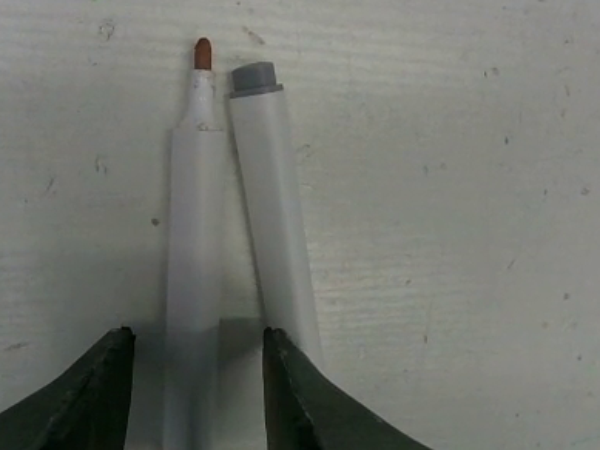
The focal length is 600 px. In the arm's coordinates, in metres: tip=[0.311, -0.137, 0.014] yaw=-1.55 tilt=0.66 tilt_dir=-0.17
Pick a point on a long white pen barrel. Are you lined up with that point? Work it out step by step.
Long white pen barrel: at (258, 107)
Spot straight below the gripper: (206, 341)
Gap right in the image ≈ 0.011 m
Gap up in the image ≈ 0.056 m
Image right, in the arm's axes = (cos(yaw), sin(yaw)) = (cos(-1.55), sin(-1.55)) = (0.021, -1.000)
Image up, in the arm's axes = (-sin(yaw), cos(yaw)) = (1.000, 0.021)
Move = gap right × image right + gap up × image up = 0.011 × (0.021, -1.000) + 0.056 × (1.000, 0.021) = (0.056, -0.010) m
New position = tip + move = (0.311, -0.137) + (0.056, -0.010) = (0.367, -0.147) m
Distance to move = √(0.056² + (-0.010)²) = 0.057 m
Lined up (within 0.02 m)? 0.057 ≥ 0.02, so no
